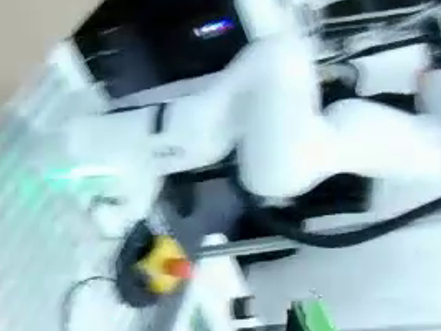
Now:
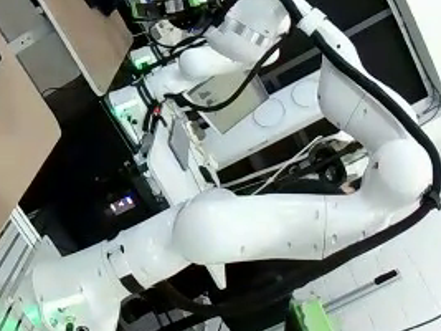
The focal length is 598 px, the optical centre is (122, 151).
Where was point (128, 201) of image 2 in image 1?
[216, 27]
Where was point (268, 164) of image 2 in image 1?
[378, 7]
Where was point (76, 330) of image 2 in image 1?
[103, 201]
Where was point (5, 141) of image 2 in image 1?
out of view
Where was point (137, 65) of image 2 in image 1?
out of view
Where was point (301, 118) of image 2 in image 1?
out of view
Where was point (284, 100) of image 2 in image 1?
out of view
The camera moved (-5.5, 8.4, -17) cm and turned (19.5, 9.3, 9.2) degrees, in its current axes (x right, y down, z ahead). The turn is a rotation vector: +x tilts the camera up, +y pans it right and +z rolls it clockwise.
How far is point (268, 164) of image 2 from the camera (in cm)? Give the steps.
Same point in image 1: (378, 7)
Lens distortion: too large to triangulate
Depth by eye ≈ 533.4 cm
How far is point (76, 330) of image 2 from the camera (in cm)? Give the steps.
Same point in image 1: (103, 201)
Lens distortion: too large to triangulate
Depth by eye ≈ 104.1 cm
